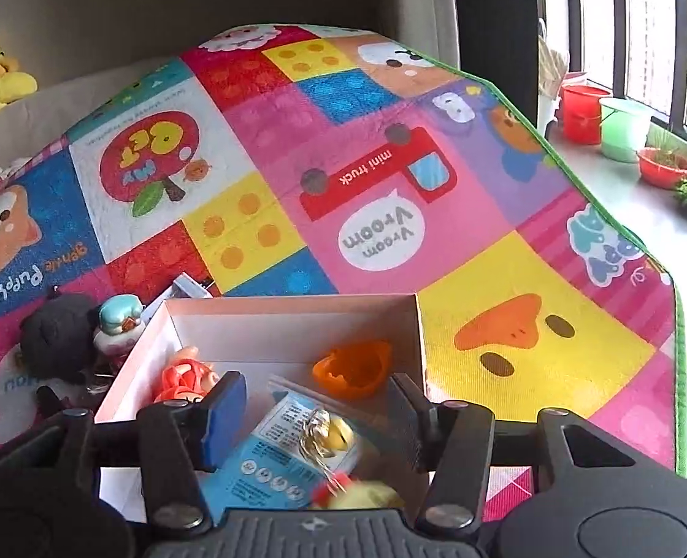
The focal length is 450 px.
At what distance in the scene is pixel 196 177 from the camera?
0.47 m

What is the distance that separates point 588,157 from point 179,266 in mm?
2470

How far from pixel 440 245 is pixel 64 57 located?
1313mm

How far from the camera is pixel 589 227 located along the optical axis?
0.46 metres

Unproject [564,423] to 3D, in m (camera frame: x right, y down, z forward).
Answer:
(0.047, 0.030, 0.085)

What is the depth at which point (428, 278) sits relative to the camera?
440 mm

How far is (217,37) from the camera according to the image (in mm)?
620

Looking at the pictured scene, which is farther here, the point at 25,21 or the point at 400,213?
the point at 25,21

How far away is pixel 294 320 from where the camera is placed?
33.9cm

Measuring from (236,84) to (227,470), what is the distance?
46.0cm

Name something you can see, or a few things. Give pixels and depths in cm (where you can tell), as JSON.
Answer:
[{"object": "box", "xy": [295, 307], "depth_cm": 33.4}, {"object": "blue packet", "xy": [271, 448], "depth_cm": 25.0}, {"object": "yellow-green keyring toy", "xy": [363, 497]}, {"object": "red figurine", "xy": [185, 378], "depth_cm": 30.0}]

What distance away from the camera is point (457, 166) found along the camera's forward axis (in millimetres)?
473

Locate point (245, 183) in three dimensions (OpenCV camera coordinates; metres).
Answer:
(-0.102, -0.101, 0.467)

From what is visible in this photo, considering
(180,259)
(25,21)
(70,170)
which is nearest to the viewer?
(180,259)

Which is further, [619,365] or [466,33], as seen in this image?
[466,33]

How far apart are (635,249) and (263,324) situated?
397 mm

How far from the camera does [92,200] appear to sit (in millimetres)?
472

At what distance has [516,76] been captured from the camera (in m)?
0.94
